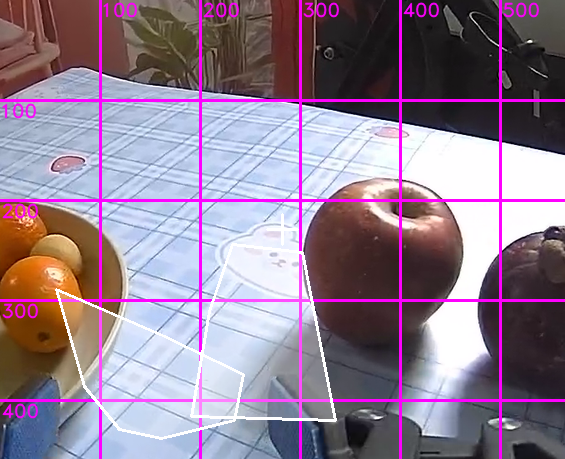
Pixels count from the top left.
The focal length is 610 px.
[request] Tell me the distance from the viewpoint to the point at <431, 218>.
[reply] approx. 232 millimetres
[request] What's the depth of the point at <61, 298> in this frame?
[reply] approx. 233 millimetres
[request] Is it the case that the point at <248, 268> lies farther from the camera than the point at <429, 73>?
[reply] no
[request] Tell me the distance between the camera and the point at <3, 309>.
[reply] approx. 234 millimetres
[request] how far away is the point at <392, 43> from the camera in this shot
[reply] approx. 1150 millimetres
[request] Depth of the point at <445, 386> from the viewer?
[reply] approx. 229 millimetres
